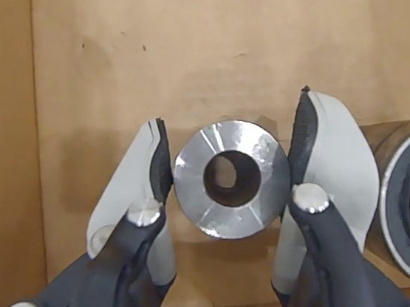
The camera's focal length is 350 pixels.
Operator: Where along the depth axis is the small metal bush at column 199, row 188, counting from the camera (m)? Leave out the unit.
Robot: 0.110
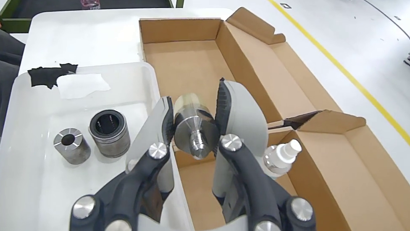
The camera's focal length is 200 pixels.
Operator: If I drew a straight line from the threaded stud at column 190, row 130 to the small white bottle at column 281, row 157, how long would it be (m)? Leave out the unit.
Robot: 0.190
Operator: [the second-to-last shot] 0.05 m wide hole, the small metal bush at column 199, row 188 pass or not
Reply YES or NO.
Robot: YES
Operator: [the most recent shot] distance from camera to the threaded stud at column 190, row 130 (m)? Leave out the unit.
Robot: 0.109
